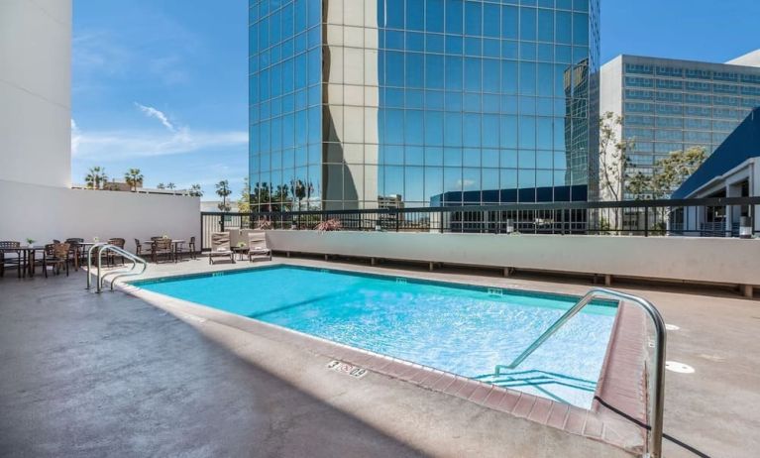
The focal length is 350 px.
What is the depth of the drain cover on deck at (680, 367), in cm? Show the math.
Endpoints: (665, 365), (695, 370)
Real size ~ 25.7 cm
Size in the image = sqrt((695 - 665)**2 + (370 - 365)**2) = 30 px
Depth = focal length * real size / size in the image = 350 * 25.7 / 30 = 299.8 cm
